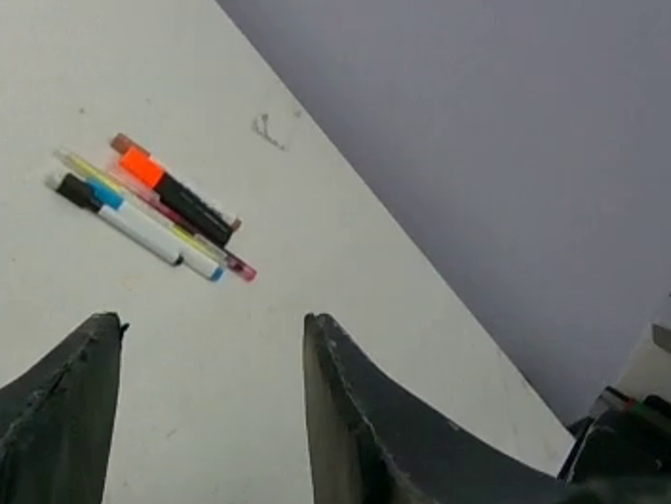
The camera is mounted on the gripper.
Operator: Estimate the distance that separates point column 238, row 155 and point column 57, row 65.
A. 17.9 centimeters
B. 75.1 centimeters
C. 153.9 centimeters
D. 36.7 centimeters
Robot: A
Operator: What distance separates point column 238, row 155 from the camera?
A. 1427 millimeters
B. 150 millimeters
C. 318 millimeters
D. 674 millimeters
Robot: D
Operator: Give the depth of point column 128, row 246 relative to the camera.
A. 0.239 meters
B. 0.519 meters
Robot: B
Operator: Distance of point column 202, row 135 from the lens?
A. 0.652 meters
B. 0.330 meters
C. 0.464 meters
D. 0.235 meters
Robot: A
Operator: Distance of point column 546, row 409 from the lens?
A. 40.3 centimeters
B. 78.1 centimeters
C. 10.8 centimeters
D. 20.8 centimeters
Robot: B
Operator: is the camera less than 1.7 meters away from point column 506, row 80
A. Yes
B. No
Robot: A
